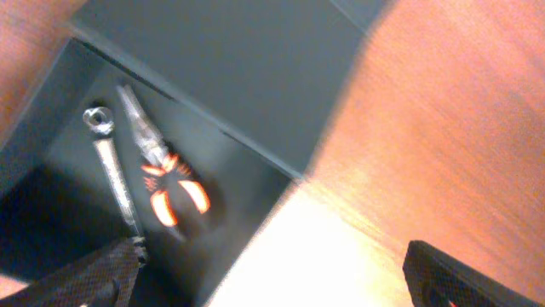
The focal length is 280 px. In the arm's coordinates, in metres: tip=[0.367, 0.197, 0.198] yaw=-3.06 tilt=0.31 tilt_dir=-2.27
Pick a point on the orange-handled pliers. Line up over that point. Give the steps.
Orange-handled pliers: at (176, 205)
Going straight down, the gripper lands at: (228, 145)
Error right in the picture ≈ -0.056 m
Error up in the picture ≈ -0.063 m
Picture right, in the arm's axes = (cos(yaw), sin(yaw)) = (cos(-3.06), sin(-3.06)) = (-0.997, -0.082)
Picture up, in the arm's axes = (-sin(yaw), cos(yaw)) = (0.082, -0.997)
Move = error right * picture right + error up * picture up = -0.056 * (-0.997, -0.082) + (-0.063) * (0.082, -0.997) = (0.051, 0.067) m
Target = tip + move = (0.367, 0.197) + (0.051, 0.067) = (0.418, 0.264) m
Length of the move = sqrt(0.051^2 + 0.067^2) = 0.084 m
Already lined up (within 0.02 m)? 0.084 >= 0.02, so no
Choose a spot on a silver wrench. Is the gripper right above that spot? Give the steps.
Silver wrench: at (97, 115)
Going straight down, the gripper lands at: (228, 145)
Error right in the picture ≈ -0.122 m
Error up in the picture ≈ 0.033 m
Picture right, in the arm's axes = (cos(yaw), sin(yaw)) = (cos(-3.06), sin(-3.06)) = (-0.997, -0.082)
Picture up, in the arm's axes = (-sin(yaw), cos(yaw)) = (0.082, -0.997)
Move = error right * picture right + error up * picture up = -0.122 * (-0.997, -0.082) + 0.033 * (0.082, -0.997) = (0.124, -0.023) m
Target = tip + move = (0.367, 0.197) + (0.124, -0.023) = (0.491, 0.174) m
Length of the move = sqrt(0.124^2 + (-0.023)^2) = 0.126 m
Lined up (within 0.02 m)? 0.126 >= 0.02, so no
